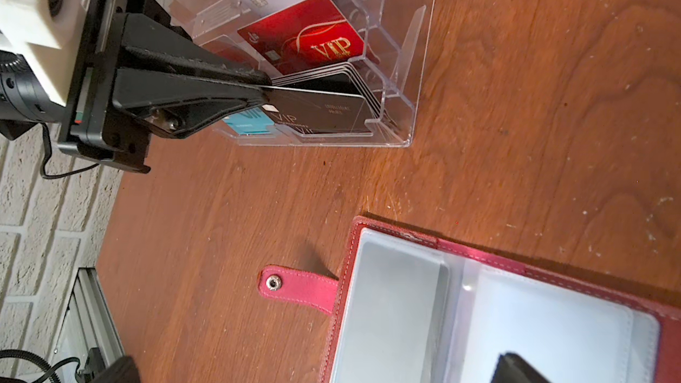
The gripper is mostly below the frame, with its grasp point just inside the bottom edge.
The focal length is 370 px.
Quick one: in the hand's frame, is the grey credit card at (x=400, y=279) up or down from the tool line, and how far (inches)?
1.9 down
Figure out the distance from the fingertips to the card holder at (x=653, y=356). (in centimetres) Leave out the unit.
11.7
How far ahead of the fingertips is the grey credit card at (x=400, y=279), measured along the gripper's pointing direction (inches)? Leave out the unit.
3.4
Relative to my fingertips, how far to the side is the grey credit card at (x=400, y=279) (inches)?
1.8 to the right
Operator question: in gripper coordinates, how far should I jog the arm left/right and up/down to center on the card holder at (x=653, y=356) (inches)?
4.5 to the right, then 0.8 down
